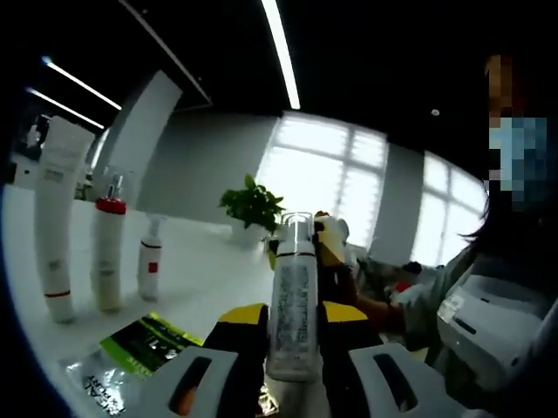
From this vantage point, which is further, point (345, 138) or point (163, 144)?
point (163, 144)

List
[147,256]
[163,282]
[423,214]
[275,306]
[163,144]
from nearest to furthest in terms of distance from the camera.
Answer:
[275,306]
[147,256]
[163,282]
[423,214]
[163,144]

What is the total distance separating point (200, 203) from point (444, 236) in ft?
12.170

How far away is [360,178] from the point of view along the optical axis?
92.87 inches

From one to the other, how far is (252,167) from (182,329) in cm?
257.8

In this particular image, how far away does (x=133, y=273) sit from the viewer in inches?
9.09

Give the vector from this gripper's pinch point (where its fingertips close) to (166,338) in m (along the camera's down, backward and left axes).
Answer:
(0.081, -0.015, 0.134)

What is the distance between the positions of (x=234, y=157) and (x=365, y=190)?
6.432ft

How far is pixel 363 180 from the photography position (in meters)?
2.351

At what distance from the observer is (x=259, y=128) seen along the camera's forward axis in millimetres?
2639

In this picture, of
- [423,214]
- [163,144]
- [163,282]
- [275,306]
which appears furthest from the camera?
[163,144]

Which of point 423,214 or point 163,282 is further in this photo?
point 423,214

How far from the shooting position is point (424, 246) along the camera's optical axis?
6.700ft

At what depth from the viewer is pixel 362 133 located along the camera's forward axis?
2.422 meters

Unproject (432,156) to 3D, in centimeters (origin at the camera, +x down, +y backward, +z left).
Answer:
(-100.0, -214.3, -225.7)

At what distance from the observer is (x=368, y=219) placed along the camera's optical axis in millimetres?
2284

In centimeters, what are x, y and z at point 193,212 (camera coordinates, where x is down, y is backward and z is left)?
(-11.8, -258.4, 145.9)

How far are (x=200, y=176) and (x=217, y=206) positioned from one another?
0.636 meters

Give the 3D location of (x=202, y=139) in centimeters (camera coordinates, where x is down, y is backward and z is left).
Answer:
(-138.7, -274.7, 149.4)

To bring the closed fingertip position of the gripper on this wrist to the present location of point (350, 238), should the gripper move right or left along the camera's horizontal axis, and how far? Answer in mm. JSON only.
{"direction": "right", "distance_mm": 807}

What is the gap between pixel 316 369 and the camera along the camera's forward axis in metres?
0.070

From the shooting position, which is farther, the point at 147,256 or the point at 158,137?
the point at 158,137

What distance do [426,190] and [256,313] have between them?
114.28 inches

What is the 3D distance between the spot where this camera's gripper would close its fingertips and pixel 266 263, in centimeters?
63.1

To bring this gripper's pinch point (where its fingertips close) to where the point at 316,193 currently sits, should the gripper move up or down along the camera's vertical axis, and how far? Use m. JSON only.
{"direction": "up", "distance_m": 0.396}

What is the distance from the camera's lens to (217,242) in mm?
834

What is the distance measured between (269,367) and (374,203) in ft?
8.278
